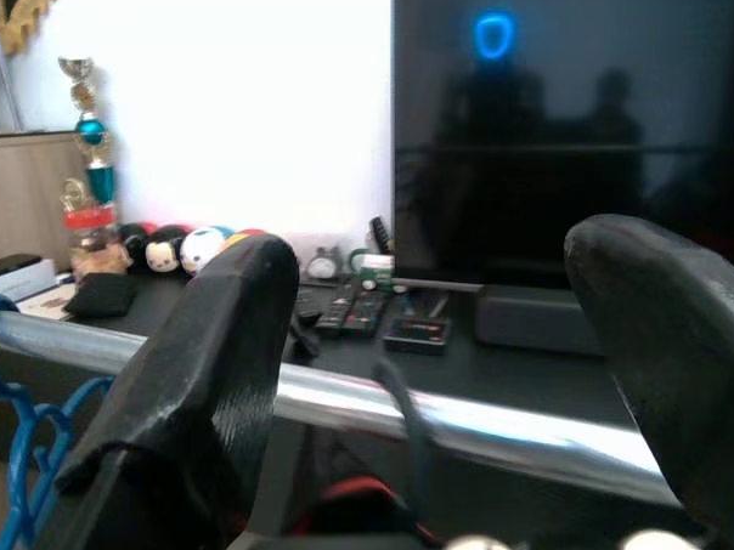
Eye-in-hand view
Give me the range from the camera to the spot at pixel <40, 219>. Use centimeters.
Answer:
That's 107.4 centimeters.
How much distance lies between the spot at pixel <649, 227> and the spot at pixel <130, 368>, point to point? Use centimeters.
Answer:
That's roughly 8.1 centimeters.
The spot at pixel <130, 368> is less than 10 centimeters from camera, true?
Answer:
yes
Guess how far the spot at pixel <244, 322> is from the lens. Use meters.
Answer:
Roughly 0.069 meters from the viewpoint.
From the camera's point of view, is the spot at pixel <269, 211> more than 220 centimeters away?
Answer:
no
